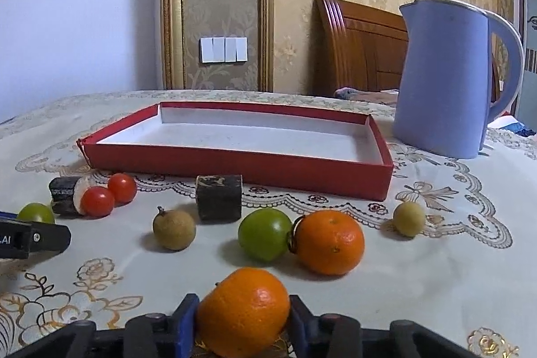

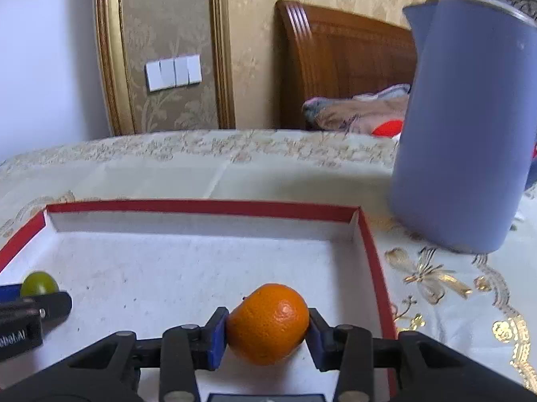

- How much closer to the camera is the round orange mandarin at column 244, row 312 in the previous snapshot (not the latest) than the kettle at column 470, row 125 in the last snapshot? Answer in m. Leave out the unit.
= 0.075
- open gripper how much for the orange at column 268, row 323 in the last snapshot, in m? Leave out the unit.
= 0.037
